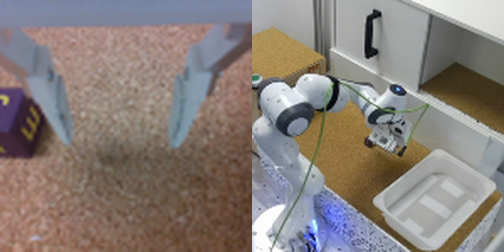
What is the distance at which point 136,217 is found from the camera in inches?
7.49

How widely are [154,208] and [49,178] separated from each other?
0.074m

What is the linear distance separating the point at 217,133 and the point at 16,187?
0.141 meters

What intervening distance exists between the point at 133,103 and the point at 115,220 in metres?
0.091

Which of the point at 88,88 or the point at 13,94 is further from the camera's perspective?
the point at 88,88

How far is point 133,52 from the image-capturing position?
0.900ft

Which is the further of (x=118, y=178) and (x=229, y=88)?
(x=229, y=88)

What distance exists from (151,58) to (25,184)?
14.1cm

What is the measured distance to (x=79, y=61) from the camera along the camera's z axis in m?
0.278

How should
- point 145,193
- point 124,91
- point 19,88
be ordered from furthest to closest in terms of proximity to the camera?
point 124,91 → point 19,88 → point 145,193

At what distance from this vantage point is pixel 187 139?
0.217 metres

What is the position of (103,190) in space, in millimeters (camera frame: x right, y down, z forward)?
(-16, 41, 203)

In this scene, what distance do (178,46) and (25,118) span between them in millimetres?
140

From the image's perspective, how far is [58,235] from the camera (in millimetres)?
191

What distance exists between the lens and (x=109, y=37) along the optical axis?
11.45 inches

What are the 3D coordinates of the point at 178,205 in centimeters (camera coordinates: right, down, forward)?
(3.0, 4.8, 19.1)

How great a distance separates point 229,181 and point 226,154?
19 mm

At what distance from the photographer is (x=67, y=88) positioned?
0.860 feet

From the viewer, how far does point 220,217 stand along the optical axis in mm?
183

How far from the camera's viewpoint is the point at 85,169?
0.214 m

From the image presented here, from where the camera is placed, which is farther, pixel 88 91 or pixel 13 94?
pixel 88 91

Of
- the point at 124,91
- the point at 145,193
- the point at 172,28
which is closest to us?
the point at 145,193

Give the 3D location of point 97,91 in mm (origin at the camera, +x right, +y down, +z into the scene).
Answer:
(-25, -28, 255)
